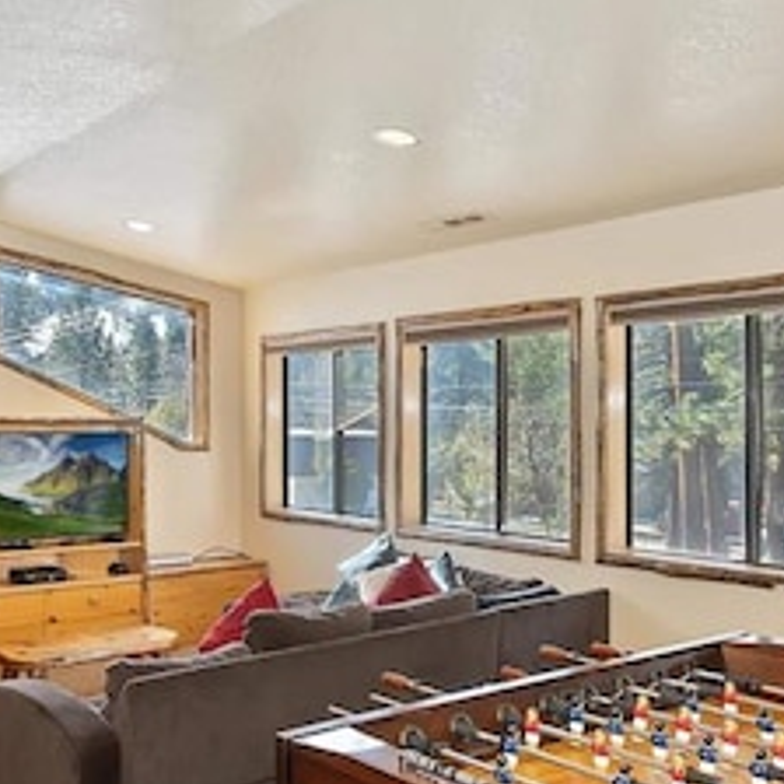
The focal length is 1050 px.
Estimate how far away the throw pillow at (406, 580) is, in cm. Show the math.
Opposite edges: (370, 602), (439, 584)
Real size ≈ 31.7 cm
Size in the image = sqrt((439 - 370)^2 + (602 - 584)^2) = 71 px
Depth = focal length * real size / size in the image = 1050 * 31.7 / 71 = 468.8 cm
